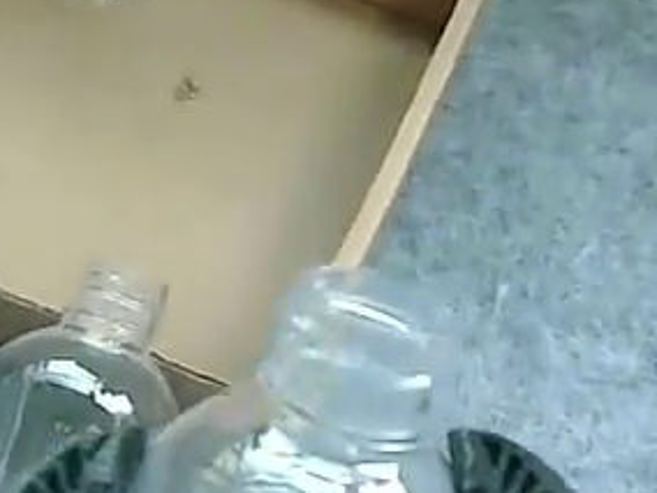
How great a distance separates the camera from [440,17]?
1.036 ft

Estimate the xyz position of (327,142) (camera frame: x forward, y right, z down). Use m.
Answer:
(0.295, 0.000, -0.030)

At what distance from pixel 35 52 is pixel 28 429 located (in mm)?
142

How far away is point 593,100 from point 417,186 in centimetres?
6.6

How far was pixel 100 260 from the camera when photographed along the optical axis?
0.875 feet

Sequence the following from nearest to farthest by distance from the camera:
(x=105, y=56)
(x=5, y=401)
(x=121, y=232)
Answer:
(x=5, y=401) < (x=121, y=232) < (x=105, y=56)

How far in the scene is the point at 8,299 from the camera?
0.220 metres

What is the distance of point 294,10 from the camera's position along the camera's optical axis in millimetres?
320

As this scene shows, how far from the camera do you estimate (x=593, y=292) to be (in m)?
0.279

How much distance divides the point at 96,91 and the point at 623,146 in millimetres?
154

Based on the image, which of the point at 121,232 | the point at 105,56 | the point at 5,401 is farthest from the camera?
the point at 105,56

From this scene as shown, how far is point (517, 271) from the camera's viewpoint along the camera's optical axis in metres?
0.279

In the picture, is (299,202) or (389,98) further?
(389,98)

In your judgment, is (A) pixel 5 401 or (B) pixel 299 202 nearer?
(A) pixel 5 401

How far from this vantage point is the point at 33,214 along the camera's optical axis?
0.271 m

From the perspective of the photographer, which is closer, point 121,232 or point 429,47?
point 121,232

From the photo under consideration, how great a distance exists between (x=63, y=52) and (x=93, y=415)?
143 millimetres

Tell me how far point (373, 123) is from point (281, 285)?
0.200ft

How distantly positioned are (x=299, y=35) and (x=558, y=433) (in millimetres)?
141

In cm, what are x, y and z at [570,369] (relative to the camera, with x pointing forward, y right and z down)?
(26.6, 6.2, 3.1)

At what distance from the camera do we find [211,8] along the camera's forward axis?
317 mm

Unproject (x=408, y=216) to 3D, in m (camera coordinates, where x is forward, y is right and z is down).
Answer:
(0.286, 0.022, -0.008)

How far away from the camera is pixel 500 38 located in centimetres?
32.6
